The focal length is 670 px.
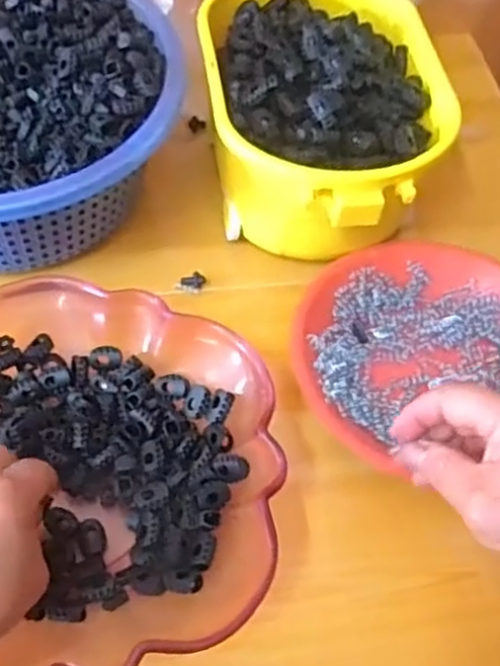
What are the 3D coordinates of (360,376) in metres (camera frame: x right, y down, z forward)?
(0.075, 0.032, 0.472)

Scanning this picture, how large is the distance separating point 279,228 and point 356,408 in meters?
0.14

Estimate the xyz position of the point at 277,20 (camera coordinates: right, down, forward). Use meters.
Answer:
(0.019, -0.238, 0.561)

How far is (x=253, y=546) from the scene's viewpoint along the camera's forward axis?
14.61 inches

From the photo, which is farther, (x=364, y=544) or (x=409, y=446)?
(x=364, y=544)

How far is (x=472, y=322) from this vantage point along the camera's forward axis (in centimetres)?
50.7

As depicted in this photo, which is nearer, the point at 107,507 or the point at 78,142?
the point at 107,507

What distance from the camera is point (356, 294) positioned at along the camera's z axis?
19.95 inches

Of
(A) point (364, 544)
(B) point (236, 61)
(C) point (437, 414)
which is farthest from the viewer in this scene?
(B) point (236, 61)

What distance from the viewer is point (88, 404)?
418mm

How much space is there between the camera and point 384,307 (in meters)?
0.51

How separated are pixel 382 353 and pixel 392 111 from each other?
0.18 metres

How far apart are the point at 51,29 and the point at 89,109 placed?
0.09 metres

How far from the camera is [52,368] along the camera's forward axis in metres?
0.43

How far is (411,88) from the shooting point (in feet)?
1.73

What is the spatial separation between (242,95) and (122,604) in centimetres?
36.4

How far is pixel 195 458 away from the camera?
407mm

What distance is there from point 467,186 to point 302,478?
12.67 inches

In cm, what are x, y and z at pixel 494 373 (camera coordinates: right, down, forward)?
(16.6, 3.1, 47.9)

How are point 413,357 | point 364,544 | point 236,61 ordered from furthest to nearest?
point 236,61, point 413,357, point 364,544

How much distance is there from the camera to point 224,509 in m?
0.38

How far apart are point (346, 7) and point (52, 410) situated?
0.40 metres
